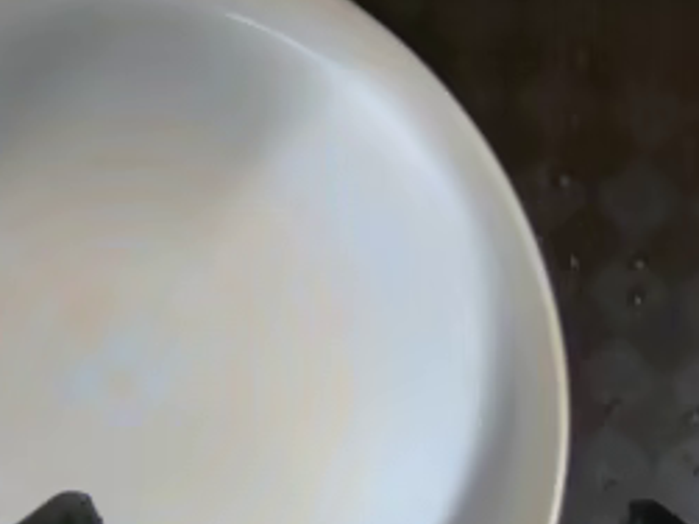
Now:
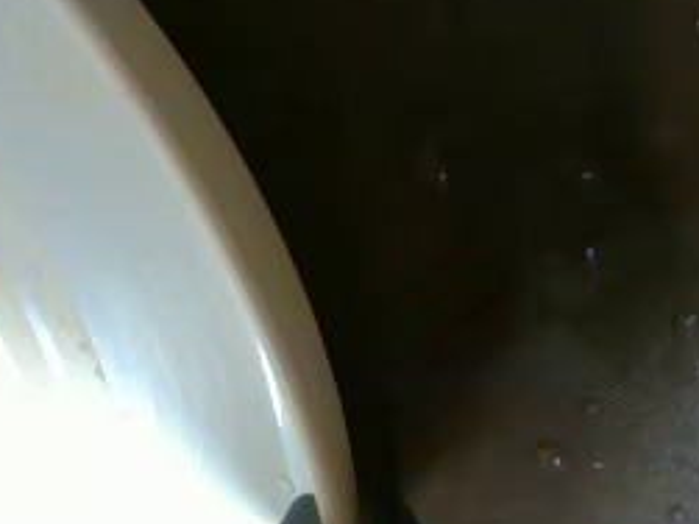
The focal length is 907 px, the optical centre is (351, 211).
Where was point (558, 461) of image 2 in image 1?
[614, 414]
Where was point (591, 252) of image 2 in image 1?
[638, 302]
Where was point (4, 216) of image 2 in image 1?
[332, 275]
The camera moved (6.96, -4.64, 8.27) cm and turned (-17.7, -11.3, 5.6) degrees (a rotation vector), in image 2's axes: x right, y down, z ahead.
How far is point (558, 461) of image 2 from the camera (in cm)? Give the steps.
Same point in image 1: (614, 414)
Lens distortion: small
Corrected for the turn = (614, 414) rotated by (17.7, 11.3, -5.6) degrees = (823, 97)
Shift in y = 97 - 461 = -364 px
Pixels from centre = 97 - 211 = -114 px
Depth = (focal length * move down - pixels from centre * move ahead) / shift = (907 * (-4.64) - (-114) * 8.27) / (-364) = (-4208.48 - (-942.78)) / (-364) = -3265.7 / (-364) = 9.0 cm
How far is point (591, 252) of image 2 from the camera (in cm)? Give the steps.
Same point in image 1: (638, 302)
Lens distortion: small
Corrected for the turn = (638, 302) rotated by (17.7, 11.3, -5.6) degrees = (855, -28)
Shift in y = -28 - 252 = -280 px
Pixels from centre = -28 - 211 = -239 px
Depth = (focal length * move down - pixels from centre * move ahead) / shift = (907 * (-4.64) - (-239) * 8.27) / (-280) = (-4208.48 - (-1976.53)) / (-280) = -2231.95 / (-280) = 8.0 cm
